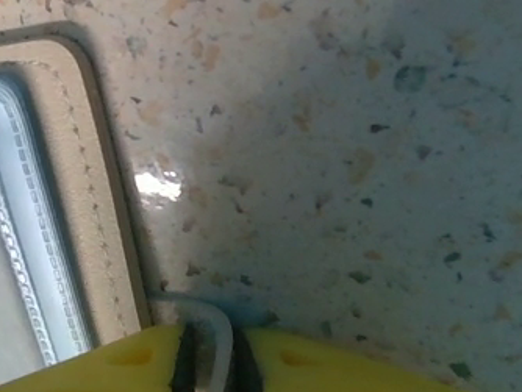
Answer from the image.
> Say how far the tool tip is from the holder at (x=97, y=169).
Around 3.4 centimeters, I'd say.
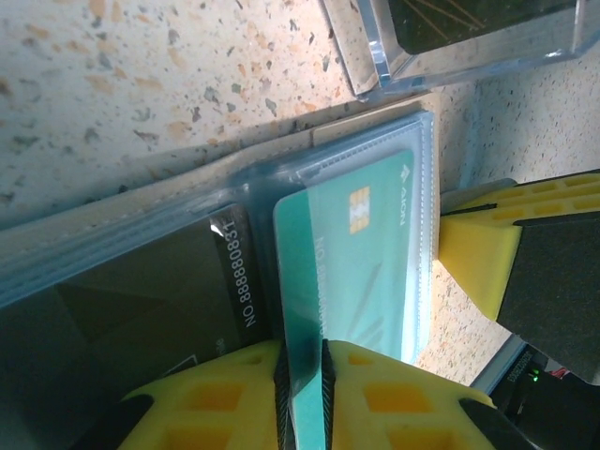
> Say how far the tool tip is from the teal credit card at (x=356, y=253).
Around 3.0 centimeters, I'd say.
